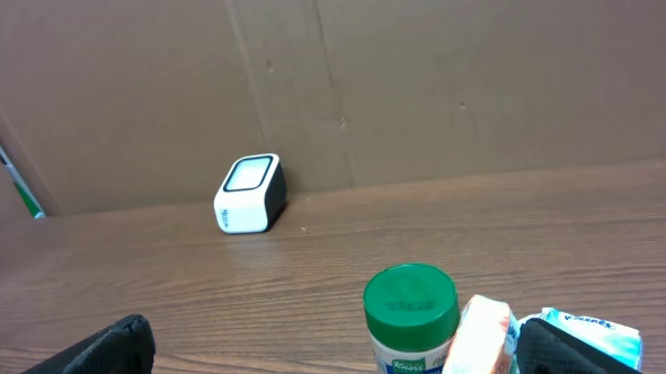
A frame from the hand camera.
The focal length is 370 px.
Which way, and how far, should the hand shift sideways to be centered on the orange-and-white tissue pack at (476, 370)?
8.0 centimeters right
Which way, and how far, should the hand shift sideways to be centered on the packet at (613, 338)?
16.2 centimeters right
Which way, and how far, should the hand shift sideways to be centered on the jar at (410, 292)?
4.6 centimeters right
What is the depth gap between the gripper fingertips and the jar at (410, 292), along the approach direction only?
About 13.4 centimeters
For the gripper to line up with the packet at (613, 338), what vertical move in the gripper's own frame is needed?
9.4 centimeters down
Camera frame question: should the TCP go up or down to point at the orange-and-white tissue pack at (476, 370)?
Down
How far does the orange-and-white tissue pack at (476, 370) lie from the point of view of this shot?
About 22.1 centimeters
Determine if the end effector, advanced 6 centimeters along its pointing direction, would still be short of the packet at (613, 338).
Yep
